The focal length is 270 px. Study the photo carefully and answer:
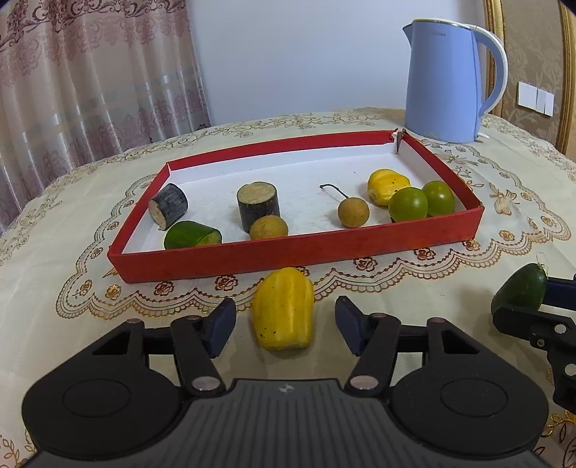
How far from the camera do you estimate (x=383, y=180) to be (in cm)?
24.5

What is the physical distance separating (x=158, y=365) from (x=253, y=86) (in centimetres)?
121.3

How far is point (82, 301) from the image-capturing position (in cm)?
19.1

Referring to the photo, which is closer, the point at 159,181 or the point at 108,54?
the point at 159,181

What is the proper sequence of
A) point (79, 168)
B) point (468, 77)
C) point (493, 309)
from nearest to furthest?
point (493, 309) → point (468, 77) → point (79, 168)

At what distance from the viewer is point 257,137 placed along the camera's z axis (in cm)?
46.1

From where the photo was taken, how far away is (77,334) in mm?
162

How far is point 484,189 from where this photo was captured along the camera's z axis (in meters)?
0.259

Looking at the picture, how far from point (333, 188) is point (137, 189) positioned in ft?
0.940

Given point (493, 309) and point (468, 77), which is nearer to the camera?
point (493, 309)

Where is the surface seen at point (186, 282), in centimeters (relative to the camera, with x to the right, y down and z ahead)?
(-7.8, 3.4, 20.2)

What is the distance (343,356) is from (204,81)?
4.435 feet

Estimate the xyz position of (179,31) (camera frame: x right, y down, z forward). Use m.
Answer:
(-0.502, -0.981, 0.910)

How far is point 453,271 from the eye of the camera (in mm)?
179

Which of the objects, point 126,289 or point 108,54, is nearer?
point 126,289

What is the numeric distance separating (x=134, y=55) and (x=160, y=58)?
0.514 feet

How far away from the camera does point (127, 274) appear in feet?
0.641

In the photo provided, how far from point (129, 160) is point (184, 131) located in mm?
758

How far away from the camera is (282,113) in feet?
3.691

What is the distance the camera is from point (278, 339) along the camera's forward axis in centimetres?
14.0

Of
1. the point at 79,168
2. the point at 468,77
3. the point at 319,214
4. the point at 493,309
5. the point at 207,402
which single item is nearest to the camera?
the point at 207,402

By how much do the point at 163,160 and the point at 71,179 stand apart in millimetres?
288

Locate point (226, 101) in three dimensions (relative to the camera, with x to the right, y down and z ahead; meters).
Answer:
(-0.283, -0.664, 1.158)
